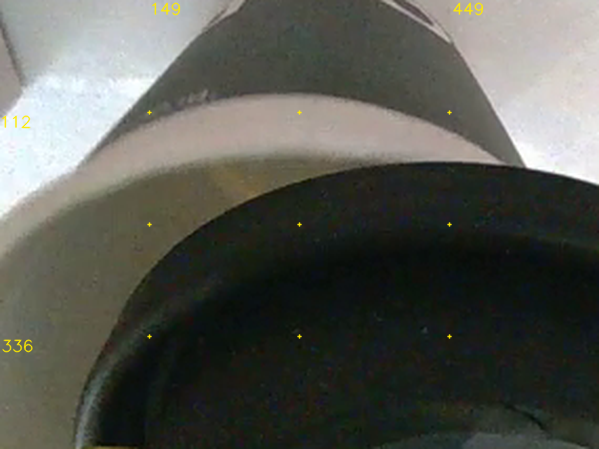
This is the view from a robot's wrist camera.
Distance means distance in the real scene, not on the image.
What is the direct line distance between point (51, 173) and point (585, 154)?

132 millimeters

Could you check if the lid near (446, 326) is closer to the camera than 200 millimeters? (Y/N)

Y

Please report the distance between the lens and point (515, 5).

181 millimeters

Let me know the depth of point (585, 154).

199 millimeters

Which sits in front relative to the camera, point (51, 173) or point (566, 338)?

Point (566, 338)

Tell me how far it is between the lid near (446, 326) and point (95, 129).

152 millimeters

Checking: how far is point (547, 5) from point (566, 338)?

130 millimeters

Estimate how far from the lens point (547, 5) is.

180 millimeters

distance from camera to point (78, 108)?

204 millimeters

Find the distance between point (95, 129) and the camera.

207 millimeters

